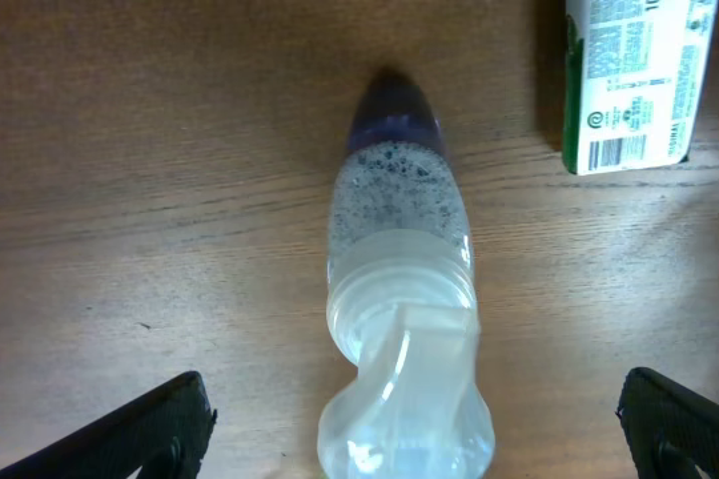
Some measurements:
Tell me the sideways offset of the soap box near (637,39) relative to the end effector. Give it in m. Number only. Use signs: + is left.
-0.09
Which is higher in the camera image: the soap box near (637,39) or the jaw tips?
the soap box near (637,39)
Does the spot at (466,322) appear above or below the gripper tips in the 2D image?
above
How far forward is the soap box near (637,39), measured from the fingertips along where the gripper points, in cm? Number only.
12
